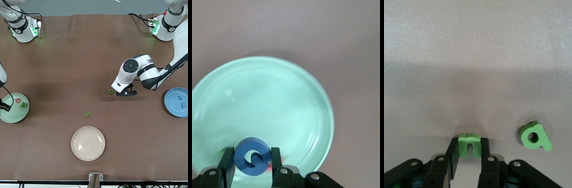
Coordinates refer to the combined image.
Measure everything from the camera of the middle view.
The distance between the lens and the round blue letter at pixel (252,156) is 5.8 inches.
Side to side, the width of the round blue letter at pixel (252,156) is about 1.1 inches.
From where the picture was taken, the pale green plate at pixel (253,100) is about 9.5 inches away.
